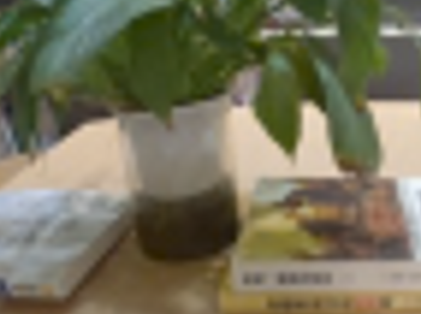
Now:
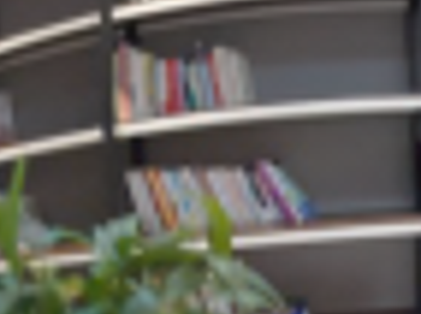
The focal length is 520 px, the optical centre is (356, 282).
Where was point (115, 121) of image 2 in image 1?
out of view
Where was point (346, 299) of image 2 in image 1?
hidden
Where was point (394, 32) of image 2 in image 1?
out of view
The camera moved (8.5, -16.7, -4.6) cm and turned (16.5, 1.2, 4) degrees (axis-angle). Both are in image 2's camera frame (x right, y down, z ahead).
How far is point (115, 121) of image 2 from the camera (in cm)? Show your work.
Match in image 1: out of view, so can't triangulate
Depth by eye: about 153.6 cm
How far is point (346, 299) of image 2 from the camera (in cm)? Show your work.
Match in image 1: hidden, so can't triangulate
Depth by eye: about 209.2 cm
